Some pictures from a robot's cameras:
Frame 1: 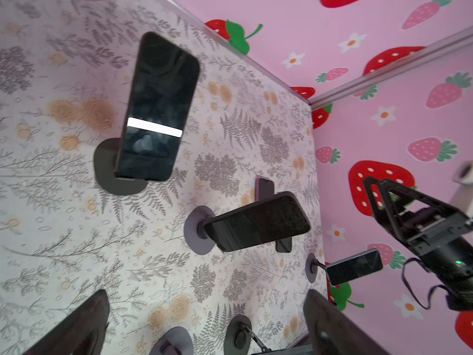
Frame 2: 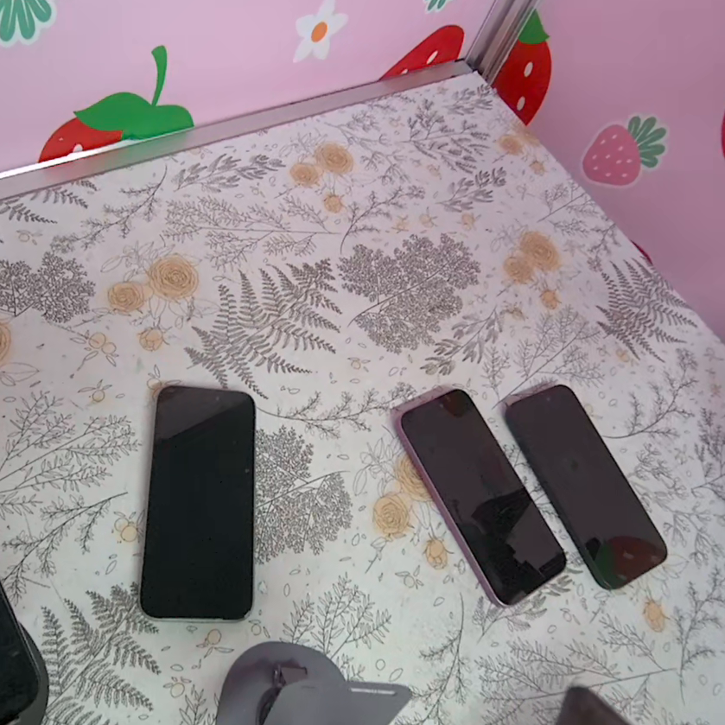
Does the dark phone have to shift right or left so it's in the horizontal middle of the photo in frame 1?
left
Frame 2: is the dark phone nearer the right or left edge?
left
